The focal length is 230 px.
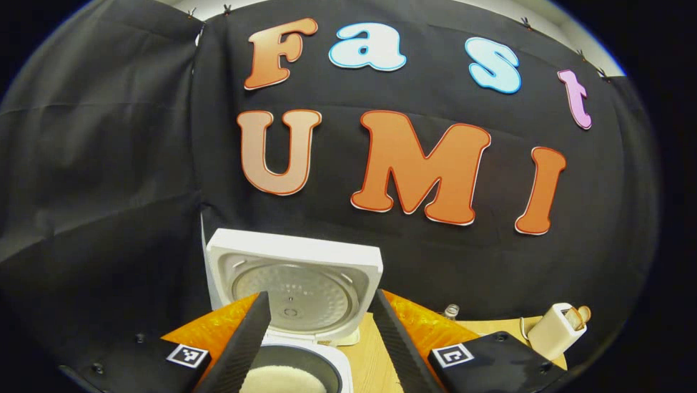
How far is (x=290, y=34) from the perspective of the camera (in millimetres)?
581

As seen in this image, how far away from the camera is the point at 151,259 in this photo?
21.53 inches

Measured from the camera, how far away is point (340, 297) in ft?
0.965

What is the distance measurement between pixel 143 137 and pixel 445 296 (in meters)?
1.150

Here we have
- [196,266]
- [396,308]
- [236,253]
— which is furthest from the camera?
[196,266]

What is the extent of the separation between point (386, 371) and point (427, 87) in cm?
82.5

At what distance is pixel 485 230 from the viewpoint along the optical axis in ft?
1.854

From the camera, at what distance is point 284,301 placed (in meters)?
0.306

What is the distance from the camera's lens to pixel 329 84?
23.15 inches

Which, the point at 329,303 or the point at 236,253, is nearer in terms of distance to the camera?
the point at 236,253

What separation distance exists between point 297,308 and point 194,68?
105.4 centimetres

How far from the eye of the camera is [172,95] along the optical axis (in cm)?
58.9

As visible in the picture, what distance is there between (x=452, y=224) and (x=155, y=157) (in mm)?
970

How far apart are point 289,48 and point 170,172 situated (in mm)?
653

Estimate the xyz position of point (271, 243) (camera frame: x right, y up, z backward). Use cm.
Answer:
(-9.5, -6.6, -26.6)

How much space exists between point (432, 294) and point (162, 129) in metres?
1.123

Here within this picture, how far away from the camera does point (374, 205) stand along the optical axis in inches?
24.33

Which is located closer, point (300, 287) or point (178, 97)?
point (300, 287)

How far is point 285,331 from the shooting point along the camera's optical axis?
343mm

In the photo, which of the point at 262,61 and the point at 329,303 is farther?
the point at 262,61

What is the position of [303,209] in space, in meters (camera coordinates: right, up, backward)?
(-0.139, -0.045, -0.697)

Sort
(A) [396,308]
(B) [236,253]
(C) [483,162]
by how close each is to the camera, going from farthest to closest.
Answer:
(C) [483,162], (B) [236,253], (A) [396,308]

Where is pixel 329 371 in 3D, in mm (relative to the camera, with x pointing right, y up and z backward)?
(-19, -352, -290)
